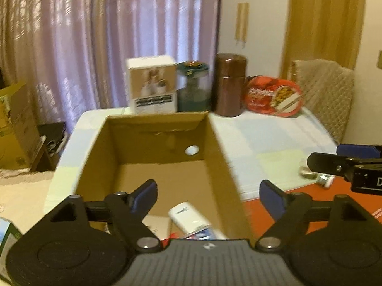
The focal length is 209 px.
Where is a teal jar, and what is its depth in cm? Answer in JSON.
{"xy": [193, 86], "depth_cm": 61.3}
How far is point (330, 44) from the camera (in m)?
0.765
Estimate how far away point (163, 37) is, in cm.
132.2
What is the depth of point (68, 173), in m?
0.405
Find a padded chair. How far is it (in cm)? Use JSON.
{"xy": [323, 92], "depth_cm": 80.5}
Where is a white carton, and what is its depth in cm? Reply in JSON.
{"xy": [152, 85], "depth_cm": 54.8}
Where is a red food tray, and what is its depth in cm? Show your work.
Pixel: (273, 96)
Edges: (270, 115), (276, 77)
Apparent size = sqrt((276 - 270)^2 + (115 - 77)^2) = 38 px
Physical size ≈ 13.3 cm
Distance = focal length * physical size / apparent size = 209 * 13.3 / 38 = 73.2 cm
